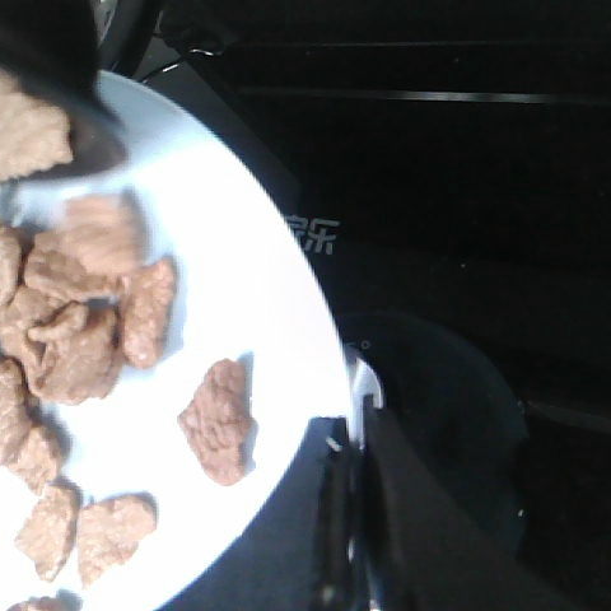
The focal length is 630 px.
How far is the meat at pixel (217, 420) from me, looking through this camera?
0.131 meters
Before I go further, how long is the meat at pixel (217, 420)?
0.024 meters
